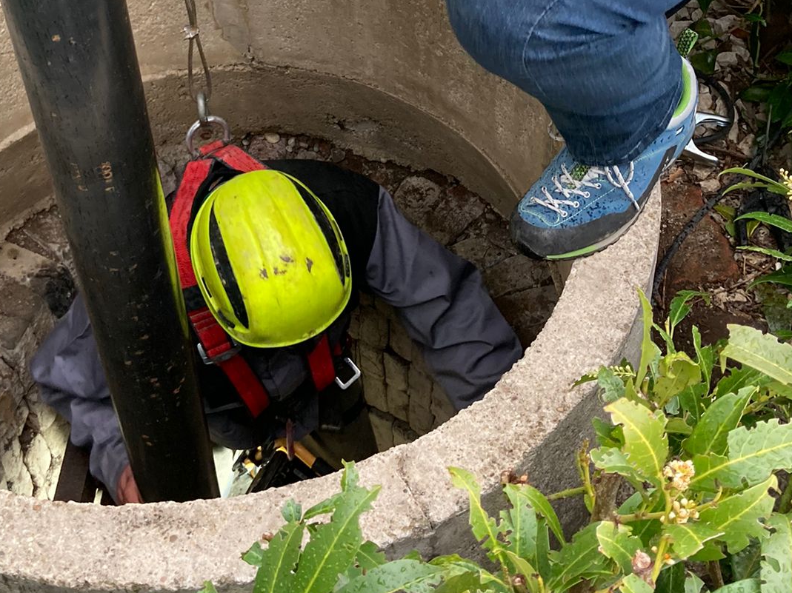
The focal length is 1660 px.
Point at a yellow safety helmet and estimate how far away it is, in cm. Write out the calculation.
Location: (270, 260)
Endpoints: (235, 175), (303, 340)
Apparent size = √((303 − 235)² + (340 − 175)²) = 178 px
Real size ≈ 23.6 cm
Distance from the camera = focal length × real size / apparent size = 1660 × 23.6 / 178 = 220.1 cm
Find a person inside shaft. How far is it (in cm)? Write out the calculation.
Location: (287, 314)
Endpoints: (36, 382), (473, 268)
Apparent size = √((473 − 36)² + (382 − 268)²) = 452 px
Real size ≈ 64.1 cm
Distance from the camera = focal length × real size / apparent size = 1660 × 64.1 / 452 = 235.4 cm
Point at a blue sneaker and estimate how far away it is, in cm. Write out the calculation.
Location: (599, 191)
Endpoints: (523, 249), (698, 115)
Apparent size = √((698 − 523)² + (249 − 115)²) = 220 px
Real size ≈ 24.5 cm
Distance from the camera = focal length × real size / apparent size = 1660 × 24.5 / 220 = 184.9 cm
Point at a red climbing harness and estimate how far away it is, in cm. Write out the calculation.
Location: (195, 300)
Endpoints: (190, 163), (265, 409)
Apparent size = √((265 − 190)² + (409 − 163)²) = 257 px
Real size ≈ 36.4 cm
Distance from the camera = focal length × real size / apparent size = 1660 × 36.4 / 257 = 235.1 cm
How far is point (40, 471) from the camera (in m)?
2.50
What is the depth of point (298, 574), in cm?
128.2
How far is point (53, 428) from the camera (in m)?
2.52
